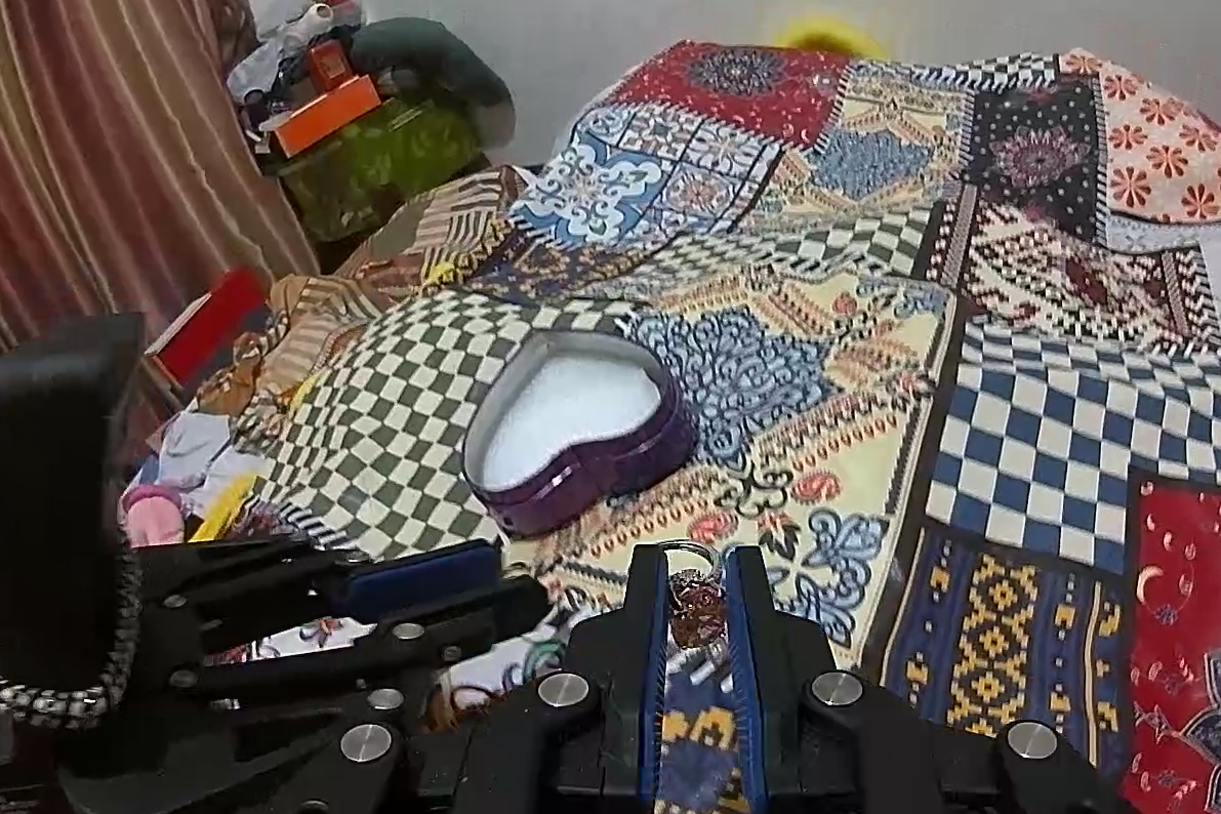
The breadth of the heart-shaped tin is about 10.1 centimeters.
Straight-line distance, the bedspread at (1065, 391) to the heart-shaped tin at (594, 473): 20.2 centimeters.
